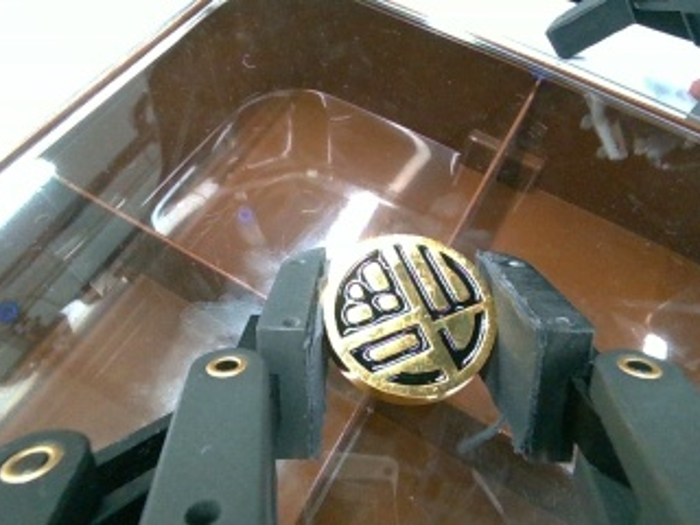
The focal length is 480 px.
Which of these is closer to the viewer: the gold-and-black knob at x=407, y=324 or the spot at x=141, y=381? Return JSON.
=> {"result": "gold-and-black knob at x=407, y=324"}
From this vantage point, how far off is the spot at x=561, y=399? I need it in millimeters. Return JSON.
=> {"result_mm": 75}
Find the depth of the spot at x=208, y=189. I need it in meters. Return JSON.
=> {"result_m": 0.211}
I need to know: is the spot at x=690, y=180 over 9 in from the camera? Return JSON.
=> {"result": false}
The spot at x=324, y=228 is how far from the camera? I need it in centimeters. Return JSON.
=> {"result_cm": 20.4}
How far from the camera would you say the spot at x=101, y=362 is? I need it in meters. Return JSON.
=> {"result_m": 0.173}
